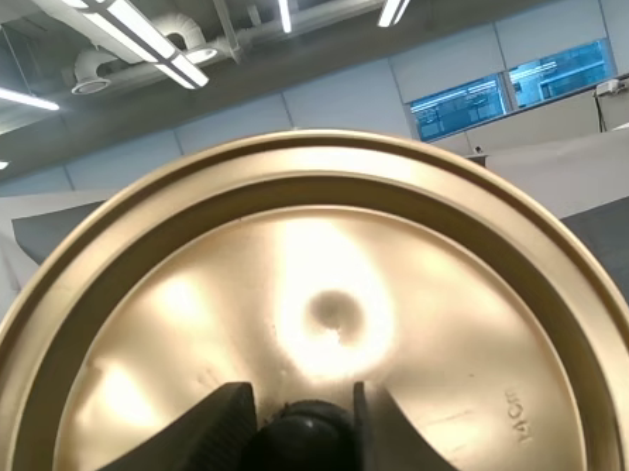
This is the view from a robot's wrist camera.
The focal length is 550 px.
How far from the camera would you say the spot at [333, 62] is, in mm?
approximately 5012 millimetres
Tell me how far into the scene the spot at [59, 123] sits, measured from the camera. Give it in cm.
approximately 501.4 centimetres
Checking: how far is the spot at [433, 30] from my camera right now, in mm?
approximately 4791 millimetres
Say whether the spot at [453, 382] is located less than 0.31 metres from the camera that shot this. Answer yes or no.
yes
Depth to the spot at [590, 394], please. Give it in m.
approximately 0.127 metres
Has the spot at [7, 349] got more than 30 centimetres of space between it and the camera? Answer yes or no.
no
